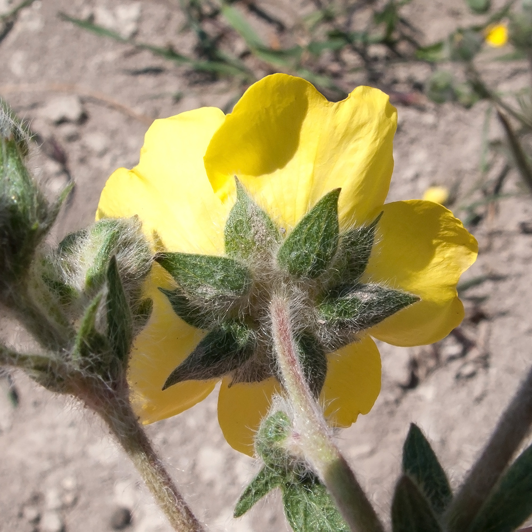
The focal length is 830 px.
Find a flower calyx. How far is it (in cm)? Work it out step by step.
Location: (270, 275)
Edges: (183, 319), (366, 266)
Apparent size = sqrt((366 - 183)**2 + (319 - 266)**2) = 191 px
Actual size ~ 1.2 cm
Depth = focal length * actual size / apparent size = 830 * 1.2 / 191 = 5.2 cm
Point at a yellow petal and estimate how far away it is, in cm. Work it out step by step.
Location: (305, 149)
Edges: (209, 146), (391, 150)
Apparent size = sqrt((391 - 209)**2 + (150 - 146)**2) = 182 px
Actual size ~ 1.2 cm
Depth = focal length * actual size / apparent size = 830 * 1.2 / 182 = 5.5 cm
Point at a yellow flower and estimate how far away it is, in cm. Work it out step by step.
Location: (285, 188)
Edges: (97, 215), (474, 241)
Apparent size = sqrt((474 - 97)**2 + (241 - 215)**2) = 378 px
Actual size ~ 2.5 cm
Depth = focal length * actual size / apparent size = 830 * 2.5 / 378 = 5.5 cm
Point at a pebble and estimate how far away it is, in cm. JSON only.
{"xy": [64, 109], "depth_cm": 13.3}
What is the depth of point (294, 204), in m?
0.055
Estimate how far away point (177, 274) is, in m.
0.052
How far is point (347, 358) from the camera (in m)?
0.059
